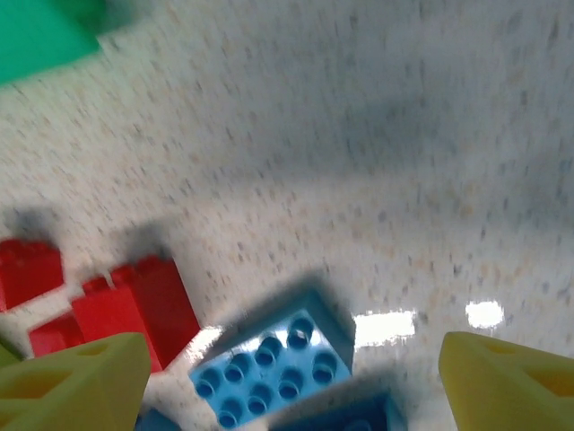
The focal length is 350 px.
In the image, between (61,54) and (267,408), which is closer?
(61,54)

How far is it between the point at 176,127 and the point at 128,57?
0.036 m

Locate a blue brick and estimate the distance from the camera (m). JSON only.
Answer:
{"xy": [270, 372], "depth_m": 0.140}

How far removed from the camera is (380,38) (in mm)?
123

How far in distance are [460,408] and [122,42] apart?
17.4 centimetres

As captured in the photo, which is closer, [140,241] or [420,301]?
[420,301]

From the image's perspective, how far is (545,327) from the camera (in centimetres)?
13.0

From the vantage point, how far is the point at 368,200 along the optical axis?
0.445 ft

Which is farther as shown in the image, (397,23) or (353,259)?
(353,259)

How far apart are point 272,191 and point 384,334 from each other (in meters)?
0.075

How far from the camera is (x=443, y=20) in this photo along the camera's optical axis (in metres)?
0.117

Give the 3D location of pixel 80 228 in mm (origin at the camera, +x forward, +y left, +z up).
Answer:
(171, 102, -5)

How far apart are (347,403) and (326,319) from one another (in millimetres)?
47

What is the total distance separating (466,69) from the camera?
0.119 m

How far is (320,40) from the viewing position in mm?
128

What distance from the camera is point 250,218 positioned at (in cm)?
14.9

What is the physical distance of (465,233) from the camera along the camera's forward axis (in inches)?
5.11

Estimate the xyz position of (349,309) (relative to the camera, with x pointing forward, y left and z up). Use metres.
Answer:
(0.147, -0.025, -0.038)
